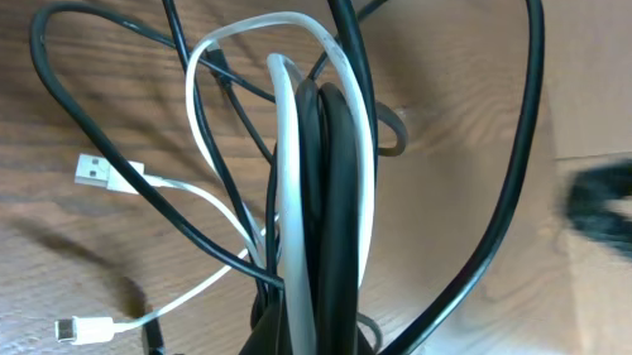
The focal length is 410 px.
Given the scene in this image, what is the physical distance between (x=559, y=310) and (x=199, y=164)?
0.769m

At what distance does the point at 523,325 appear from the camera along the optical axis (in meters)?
0.626

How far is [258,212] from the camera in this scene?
287mm

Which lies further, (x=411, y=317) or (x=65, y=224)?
(x=411, y=317)

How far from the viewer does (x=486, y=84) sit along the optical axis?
23.61 inches

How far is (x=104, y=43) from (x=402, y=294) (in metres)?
0.330

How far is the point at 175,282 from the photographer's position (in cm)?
23.9

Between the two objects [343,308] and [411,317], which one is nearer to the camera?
[343,308]

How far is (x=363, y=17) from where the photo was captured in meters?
0.394

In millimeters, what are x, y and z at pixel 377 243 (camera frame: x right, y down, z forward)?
(57, 61, 381)

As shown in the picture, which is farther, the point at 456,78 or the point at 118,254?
the point at 456,78

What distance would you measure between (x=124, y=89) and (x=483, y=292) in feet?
1.604

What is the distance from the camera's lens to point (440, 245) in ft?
1.523

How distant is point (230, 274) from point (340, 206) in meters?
0.208

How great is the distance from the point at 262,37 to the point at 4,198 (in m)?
0.194

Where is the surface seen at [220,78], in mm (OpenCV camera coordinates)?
(-64, -66, 273)

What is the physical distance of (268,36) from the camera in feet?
1.008

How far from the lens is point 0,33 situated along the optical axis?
0.188m

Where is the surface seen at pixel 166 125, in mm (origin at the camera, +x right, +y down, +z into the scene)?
(-89, -31, 243)

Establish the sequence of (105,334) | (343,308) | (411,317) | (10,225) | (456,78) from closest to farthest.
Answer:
(343,308)
(10,225)
(105,334)
(411,317)
(456,78)

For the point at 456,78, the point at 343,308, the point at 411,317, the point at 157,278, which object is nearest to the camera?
the point at 343,308

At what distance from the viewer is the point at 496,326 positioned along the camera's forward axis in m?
0.554

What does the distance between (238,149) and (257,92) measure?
45 mm
